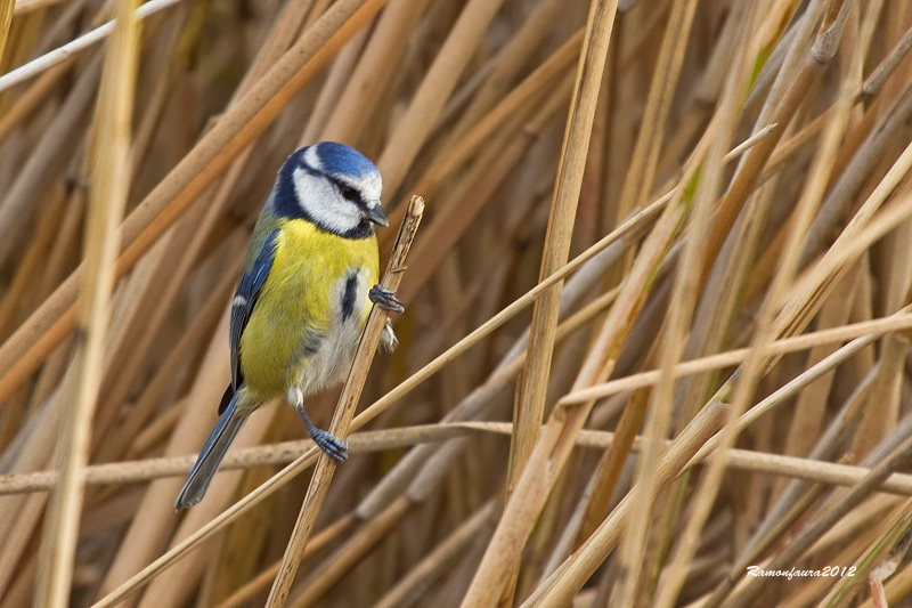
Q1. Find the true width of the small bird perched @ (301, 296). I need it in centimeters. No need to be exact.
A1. Probably around 5 centimeters.

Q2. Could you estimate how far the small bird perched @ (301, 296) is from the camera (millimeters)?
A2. It's roughly 414 millimeters from the lens.

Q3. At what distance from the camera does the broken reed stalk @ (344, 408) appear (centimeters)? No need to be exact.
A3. Roughly 34 centimeters.

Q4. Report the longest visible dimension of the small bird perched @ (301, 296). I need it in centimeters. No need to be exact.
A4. 12 centimeters, roughly.

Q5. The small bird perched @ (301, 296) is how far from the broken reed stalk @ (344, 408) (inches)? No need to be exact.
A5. Approximately 3 inches.

